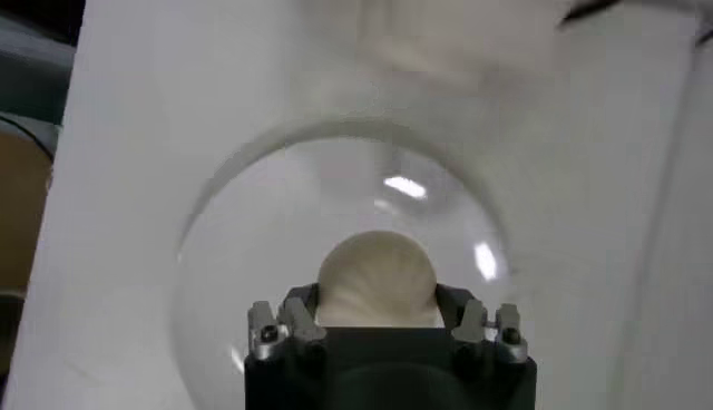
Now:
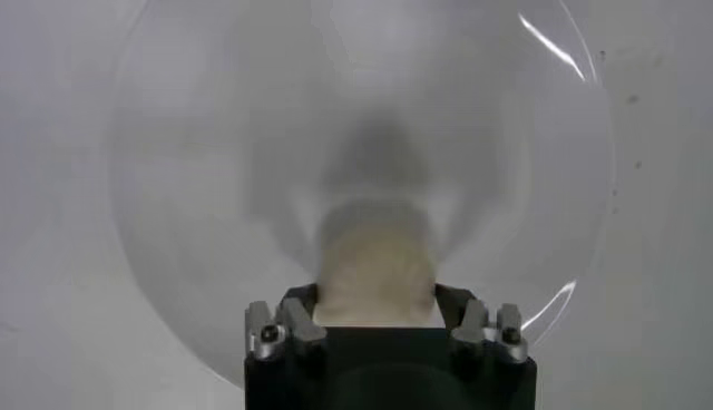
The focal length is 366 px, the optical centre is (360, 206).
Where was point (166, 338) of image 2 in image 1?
[179, 390]
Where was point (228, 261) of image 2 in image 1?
[235, 348]
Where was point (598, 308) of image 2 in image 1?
out of view
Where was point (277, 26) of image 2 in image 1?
[306, 204]
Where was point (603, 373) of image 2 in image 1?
out of view
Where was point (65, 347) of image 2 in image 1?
[106, 383]
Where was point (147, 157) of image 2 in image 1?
[199, 272]
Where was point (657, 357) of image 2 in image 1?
out of view
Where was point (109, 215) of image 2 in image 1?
[160, 299]
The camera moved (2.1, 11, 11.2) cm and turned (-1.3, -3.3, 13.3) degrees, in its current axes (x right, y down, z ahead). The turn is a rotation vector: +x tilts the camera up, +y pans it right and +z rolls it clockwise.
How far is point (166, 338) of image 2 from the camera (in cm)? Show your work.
Match in image 1: (179, 390)
Lens distortion: small
Corrected for the turn = (179, 390) rotated by (1.3, 3.3, -13.3) degrees = (250, 409)
Parallax in x = 250 - 166 = 84 px
Pixels from centre = 250 - 360 = -110 px
Depth = (focal length * move right - pixels from centre * move ahead) / parallax = (366 * 2.1 - (-110) * 11.2) / 84 = (768.6 - (-1232)) / 84 = 2000.6 / 84 = 23.8 cm
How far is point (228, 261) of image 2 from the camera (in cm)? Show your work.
Match in image 1: (235, 348)
Lens distortion: small
Corrected for the turn = (235, 348) rotated by (1.3, 3.3, -13.3) degrees = (293, 358)
Parallax in y = 358 - 261 = 97 px
Pixels from centre = 358 - 206 = 152 px
Depth = (focal length * move down - pixels from centre * move ahead) / parallax = (366 * 11 - 152 * 11.2) / 97 = (4026 - 1702.4) / 97 = 2323.6 / 97 = 24.0 cm
